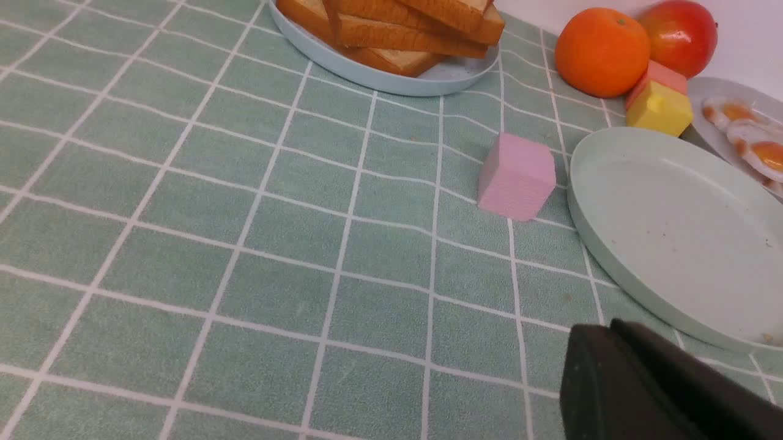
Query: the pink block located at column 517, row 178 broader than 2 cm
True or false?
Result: true
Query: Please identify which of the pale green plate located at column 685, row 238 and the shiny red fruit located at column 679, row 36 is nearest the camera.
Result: pale green plate
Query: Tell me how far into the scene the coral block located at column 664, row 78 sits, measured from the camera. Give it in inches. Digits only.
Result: 17.8
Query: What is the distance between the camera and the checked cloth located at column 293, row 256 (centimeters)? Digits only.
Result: 25.0
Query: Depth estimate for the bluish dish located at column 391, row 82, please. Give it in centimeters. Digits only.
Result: 36.9
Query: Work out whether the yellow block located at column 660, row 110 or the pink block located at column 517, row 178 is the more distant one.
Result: yellow block
